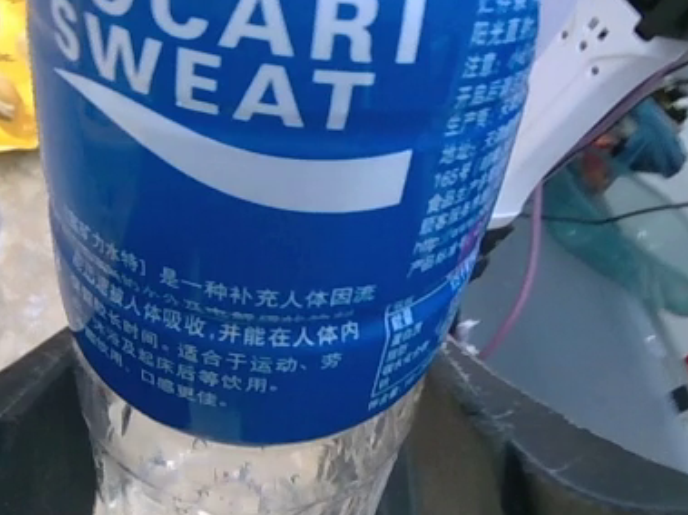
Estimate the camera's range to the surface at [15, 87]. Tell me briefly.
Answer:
The depth is 531 millimeters.
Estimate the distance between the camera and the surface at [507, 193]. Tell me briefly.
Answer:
Looks like 553 millimeters.
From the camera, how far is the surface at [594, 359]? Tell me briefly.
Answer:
It's about 863 millimeters away.
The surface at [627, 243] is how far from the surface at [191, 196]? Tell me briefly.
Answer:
Somewhere around 1019 millimeters.
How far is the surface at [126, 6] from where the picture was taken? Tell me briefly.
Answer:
Looks like 65 millimeters.
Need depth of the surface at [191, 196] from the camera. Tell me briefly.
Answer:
That's 73 millimeters.
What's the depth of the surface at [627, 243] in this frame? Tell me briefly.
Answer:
1007 millimeters from the camera.
